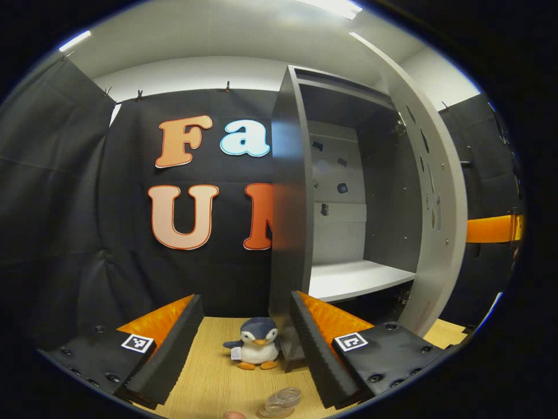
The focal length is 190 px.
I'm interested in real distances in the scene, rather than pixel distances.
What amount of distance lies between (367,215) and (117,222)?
1.09 m

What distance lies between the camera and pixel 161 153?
720 millimetres

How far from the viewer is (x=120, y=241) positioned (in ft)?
2.01

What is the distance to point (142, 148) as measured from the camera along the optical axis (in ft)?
2.30

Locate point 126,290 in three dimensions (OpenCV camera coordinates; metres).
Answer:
(-0.711, 0.456, 0.585)

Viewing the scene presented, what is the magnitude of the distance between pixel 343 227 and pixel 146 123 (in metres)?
1.12

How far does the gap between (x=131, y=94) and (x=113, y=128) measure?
35.2 cm

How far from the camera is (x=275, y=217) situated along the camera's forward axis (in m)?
0.61

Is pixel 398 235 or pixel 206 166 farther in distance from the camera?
pixel 206 166

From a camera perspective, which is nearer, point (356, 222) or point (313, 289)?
point (313, 289)

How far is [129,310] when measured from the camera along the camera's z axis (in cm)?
57.0

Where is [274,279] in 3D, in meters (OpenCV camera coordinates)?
(-0.007, 0.262, 0.575)

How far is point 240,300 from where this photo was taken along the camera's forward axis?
723 mm

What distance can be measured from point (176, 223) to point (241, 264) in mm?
345

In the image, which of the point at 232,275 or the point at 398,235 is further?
the point at 232,275

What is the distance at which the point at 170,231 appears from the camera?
693 millimetres

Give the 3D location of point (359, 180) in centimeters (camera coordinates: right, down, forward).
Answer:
(33.3, -13.1, 70.2)

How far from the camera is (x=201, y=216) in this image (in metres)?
0.72

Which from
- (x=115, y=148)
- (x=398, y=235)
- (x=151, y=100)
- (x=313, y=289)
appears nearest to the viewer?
(x=313, y=289)

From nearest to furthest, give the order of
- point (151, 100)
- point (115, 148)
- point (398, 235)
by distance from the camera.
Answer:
point (398, 235) < point (115, 148) < point (151, 100)

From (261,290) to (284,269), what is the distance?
368mm

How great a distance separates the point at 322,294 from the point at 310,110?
640 millimetres

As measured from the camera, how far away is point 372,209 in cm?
65.5
